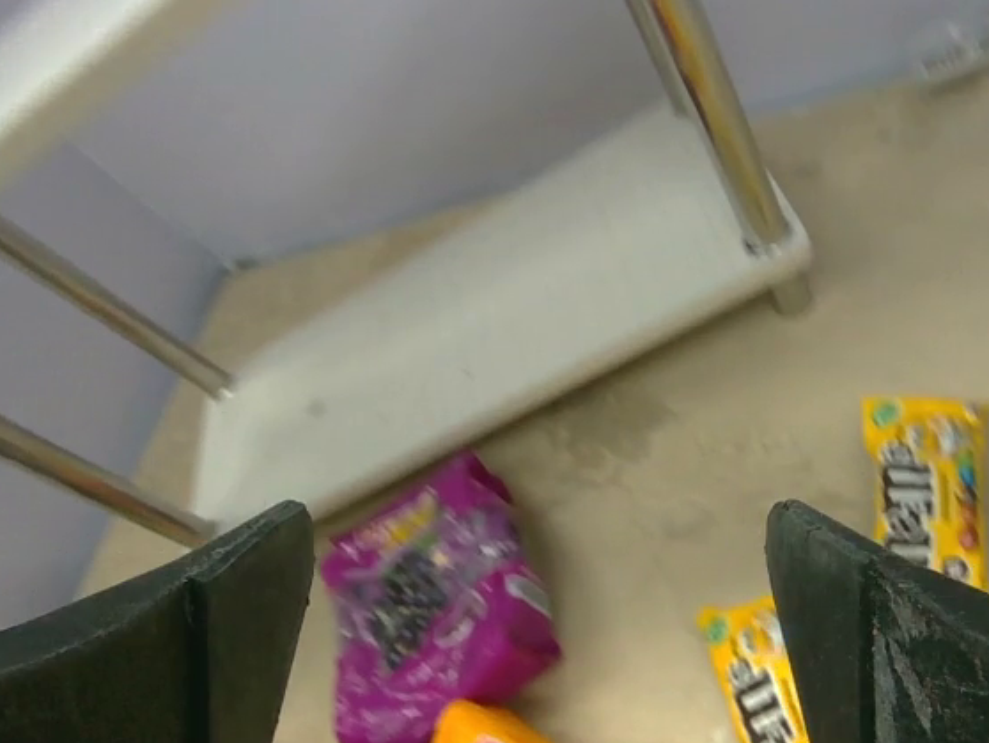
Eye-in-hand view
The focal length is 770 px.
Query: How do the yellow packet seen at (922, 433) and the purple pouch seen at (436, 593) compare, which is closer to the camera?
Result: the yellow packet
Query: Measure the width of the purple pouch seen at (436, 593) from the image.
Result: 13.5 cm
